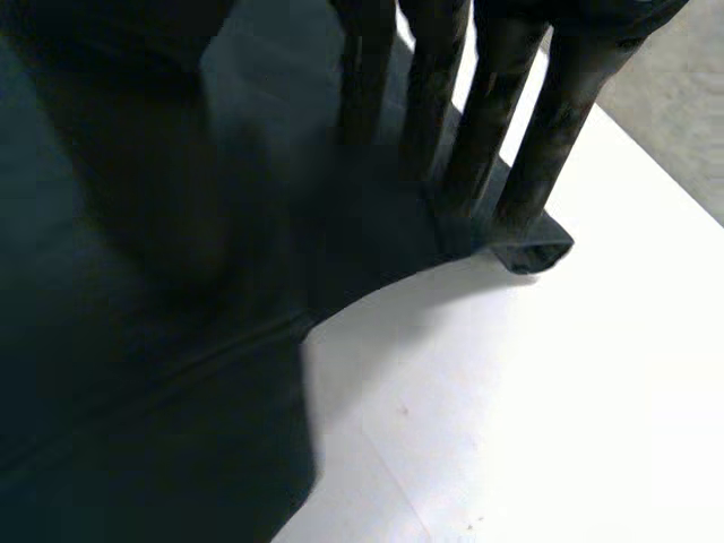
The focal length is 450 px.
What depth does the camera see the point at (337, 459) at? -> Approx. 6.7 inches
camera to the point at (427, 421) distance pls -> Approx. 7.7 inches
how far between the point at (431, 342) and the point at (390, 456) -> Approx. 2.4 inches
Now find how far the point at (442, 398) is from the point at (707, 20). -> Approx. 21.0 inches
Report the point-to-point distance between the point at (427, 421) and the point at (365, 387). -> Approx. 1.2 inches
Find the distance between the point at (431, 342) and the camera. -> Approx. 8.6 inches
